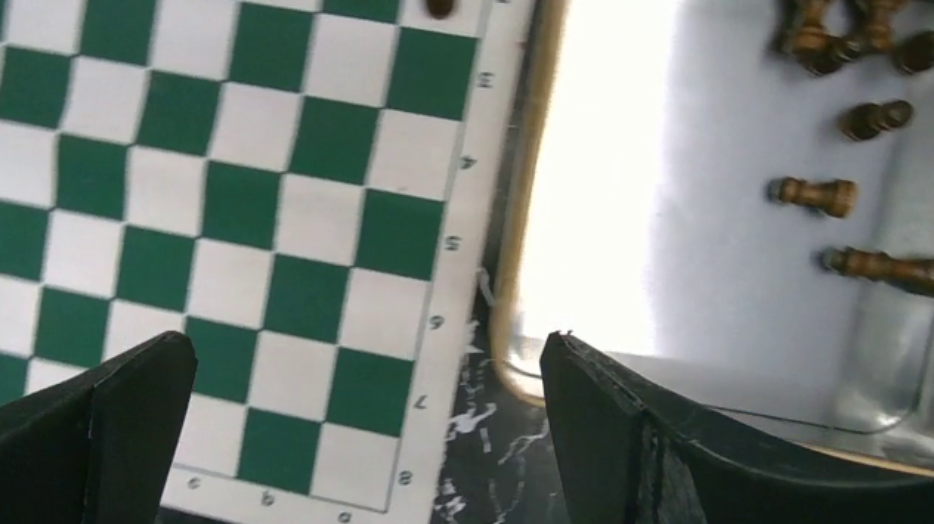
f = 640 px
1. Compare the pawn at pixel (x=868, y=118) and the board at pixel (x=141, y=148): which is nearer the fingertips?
the board
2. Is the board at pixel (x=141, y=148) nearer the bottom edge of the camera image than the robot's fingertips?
no
